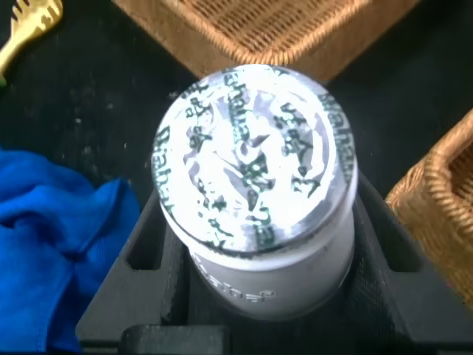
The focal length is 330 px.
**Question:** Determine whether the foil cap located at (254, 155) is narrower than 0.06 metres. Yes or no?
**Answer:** yes

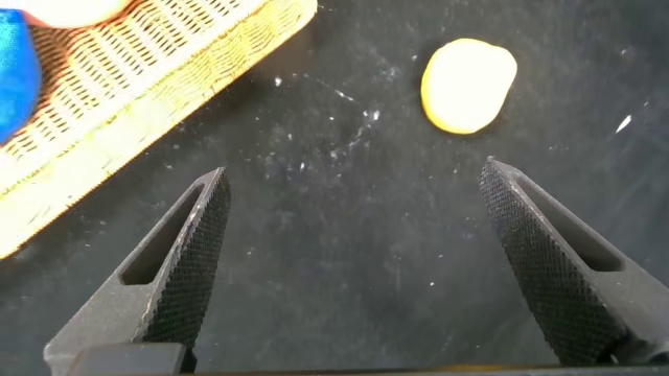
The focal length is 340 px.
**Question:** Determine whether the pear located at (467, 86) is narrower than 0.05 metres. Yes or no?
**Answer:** no

